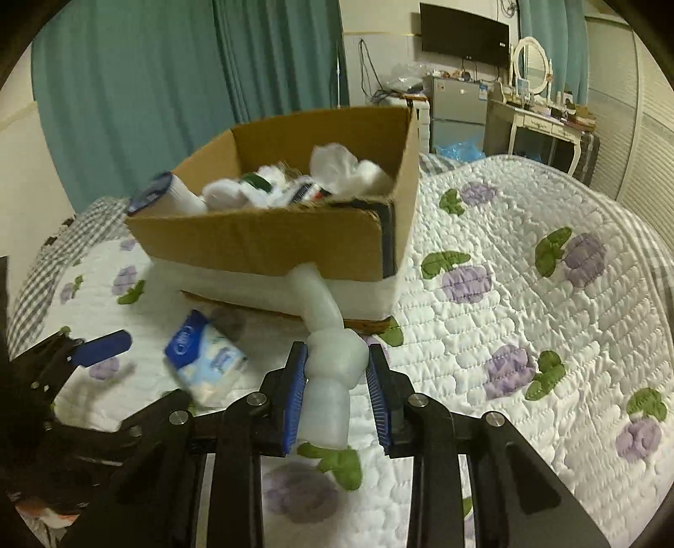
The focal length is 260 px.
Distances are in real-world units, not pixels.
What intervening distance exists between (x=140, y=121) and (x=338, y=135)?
121.4 centimetres

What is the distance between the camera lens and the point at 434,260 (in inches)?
9.08

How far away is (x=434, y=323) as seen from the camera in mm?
192

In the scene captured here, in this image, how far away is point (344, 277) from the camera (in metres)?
0.142

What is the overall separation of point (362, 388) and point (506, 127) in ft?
6.724

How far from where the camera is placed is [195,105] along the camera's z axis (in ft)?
3.792

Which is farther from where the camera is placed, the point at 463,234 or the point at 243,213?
the point at 463,234

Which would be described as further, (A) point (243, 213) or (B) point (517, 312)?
(B) point (517, 312)

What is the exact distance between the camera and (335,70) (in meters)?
1.472

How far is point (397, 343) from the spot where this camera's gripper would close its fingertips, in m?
0.072

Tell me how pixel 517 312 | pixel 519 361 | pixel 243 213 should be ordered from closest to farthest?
pixel 243 213
pixel 519 361
pixel 517 312

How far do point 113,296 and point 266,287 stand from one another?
0.262m

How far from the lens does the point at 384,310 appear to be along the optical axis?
0.167 meters

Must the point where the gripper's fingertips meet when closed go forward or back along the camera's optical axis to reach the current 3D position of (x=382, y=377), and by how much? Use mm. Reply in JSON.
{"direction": "back", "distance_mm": 39}

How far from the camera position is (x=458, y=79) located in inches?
45.06

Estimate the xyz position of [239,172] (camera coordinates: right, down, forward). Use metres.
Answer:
(-0.126, -0.143, 0.298)

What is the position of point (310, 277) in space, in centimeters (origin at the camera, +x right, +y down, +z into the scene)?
(-1.3, -0.3, 13.6)

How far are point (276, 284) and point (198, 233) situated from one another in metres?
0.060

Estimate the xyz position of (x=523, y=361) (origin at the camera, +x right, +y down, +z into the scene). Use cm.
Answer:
(14.5, 6.1, 15.6)

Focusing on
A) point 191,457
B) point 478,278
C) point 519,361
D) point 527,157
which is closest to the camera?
point 191,457

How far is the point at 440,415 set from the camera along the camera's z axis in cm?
6.6

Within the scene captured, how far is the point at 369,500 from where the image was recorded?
0.382ft

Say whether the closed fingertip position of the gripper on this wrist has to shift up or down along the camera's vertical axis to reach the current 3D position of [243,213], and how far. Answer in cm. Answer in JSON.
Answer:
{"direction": "up", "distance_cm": 7.1}

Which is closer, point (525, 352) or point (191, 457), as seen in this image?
point (191, 457)

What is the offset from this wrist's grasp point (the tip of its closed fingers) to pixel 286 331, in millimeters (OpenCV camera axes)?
(-42, 3, 76)

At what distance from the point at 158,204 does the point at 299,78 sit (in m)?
2.005

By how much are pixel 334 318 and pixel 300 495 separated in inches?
4.61
